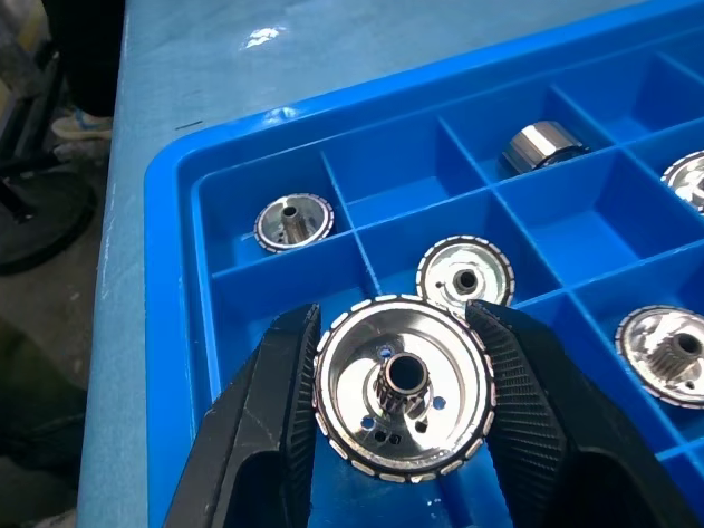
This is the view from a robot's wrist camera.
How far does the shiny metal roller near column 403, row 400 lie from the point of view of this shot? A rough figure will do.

Around 8 cm.

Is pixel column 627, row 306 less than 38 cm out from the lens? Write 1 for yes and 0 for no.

1

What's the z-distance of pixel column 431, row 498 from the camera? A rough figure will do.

Around 13 cm.

